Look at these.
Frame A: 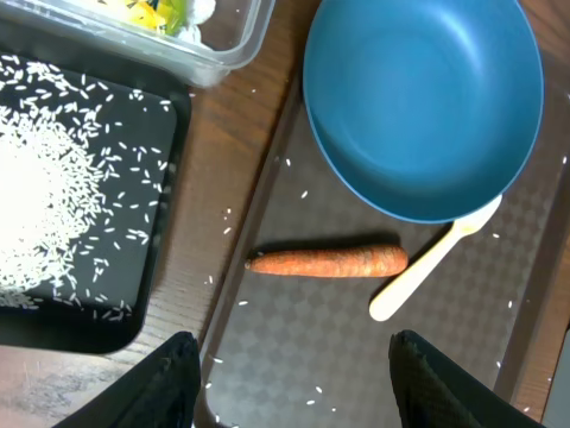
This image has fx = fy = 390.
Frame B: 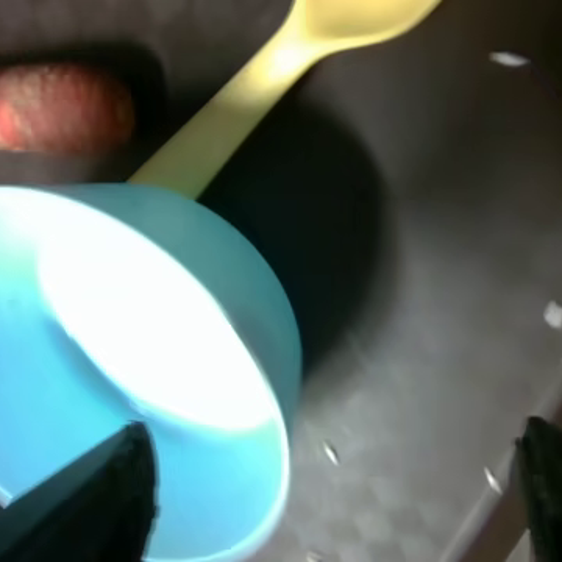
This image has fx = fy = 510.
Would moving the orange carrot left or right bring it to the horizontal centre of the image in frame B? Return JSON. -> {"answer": "right"}
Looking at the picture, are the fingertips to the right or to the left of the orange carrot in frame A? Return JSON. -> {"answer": "left"}
